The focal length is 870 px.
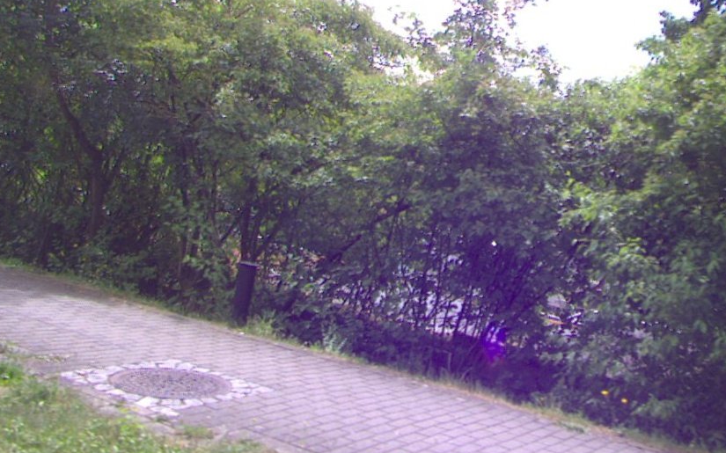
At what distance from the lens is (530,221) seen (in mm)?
7577

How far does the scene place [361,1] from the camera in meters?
11.0

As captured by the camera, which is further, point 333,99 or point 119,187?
point 119,187

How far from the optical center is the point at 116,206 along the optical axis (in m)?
12.2

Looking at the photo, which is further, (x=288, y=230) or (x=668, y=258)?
(x=288, y=230)

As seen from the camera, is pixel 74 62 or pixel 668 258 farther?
pixel 74 62

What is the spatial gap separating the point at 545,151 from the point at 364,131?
6.01ft

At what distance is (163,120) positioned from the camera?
10.8m

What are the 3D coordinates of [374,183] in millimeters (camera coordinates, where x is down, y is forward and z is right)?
(-408, 8476, 129)

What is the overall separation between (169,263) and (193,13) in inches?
115

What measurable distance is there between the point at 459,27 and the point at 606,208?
10.7 feet

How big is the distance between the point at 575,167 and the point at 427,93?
1626 millimetres

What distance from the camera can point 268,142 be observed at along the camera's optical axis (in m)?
8.92

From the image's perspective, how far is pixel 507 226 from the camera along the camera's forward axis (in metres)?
7.44

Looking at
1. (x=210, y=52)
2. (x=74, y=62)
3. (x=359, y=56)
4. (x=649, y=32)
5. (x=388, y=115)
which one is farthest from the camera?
(x=359, y=56)

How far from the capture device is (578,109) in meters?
8.31

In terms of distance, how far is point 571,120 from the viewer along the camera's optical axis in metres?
8.39

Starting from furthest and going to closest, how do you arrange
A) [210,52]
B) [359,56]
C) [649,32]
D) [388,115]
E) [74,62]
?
[359,56] > [74,62] > [210,52] > [388,115] > [649,32]

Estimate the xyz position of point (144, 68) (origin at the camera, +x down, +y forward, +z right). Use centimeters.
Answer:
(-196, 1148, -275)

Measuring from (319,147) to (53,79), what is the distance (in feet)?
11.9

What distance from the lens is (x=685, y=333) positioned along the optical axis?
19.5 feet

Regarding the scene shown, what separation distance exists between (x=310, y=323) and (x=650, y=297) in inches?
184

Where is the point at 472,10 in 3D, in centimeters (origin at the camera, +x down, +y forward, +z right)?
(-221, 906, 116)
